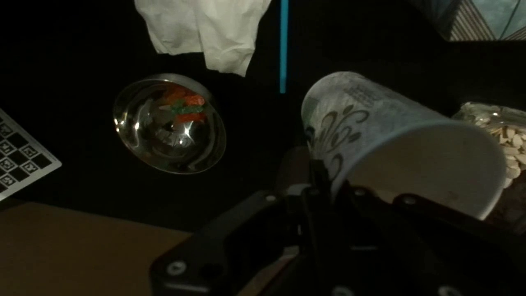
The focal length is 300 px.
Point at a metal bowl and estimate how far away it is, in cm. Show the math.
Pixel: (150, 135)
Edge pixels: (148, 77), (190, 174)
Size in pixels = √((190 − 148)² + (174 − 77)²) = 106 px
Real size ≈ 11.9 cm
Distance = focal length × real size / size in pixels = 300 × 11.9 / 106 = 33.7 cm
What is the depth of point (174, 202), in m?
0.495
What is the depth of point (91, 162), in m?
0.452
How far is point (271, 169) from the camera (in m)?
0.428
